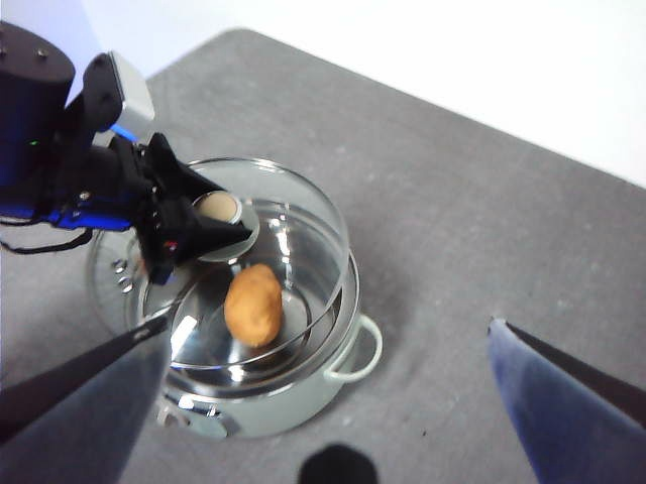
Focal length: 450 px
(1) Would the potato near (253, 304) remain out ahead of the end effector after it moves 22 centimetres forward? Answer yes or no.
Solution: Yes.
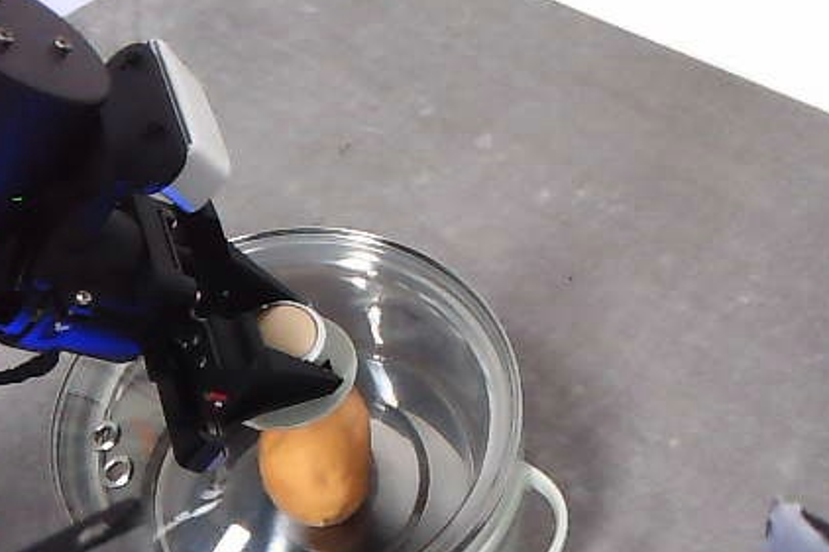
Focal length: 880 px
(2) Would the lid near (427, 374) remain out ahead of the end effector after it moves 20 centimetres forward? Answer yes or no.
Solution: Yes.
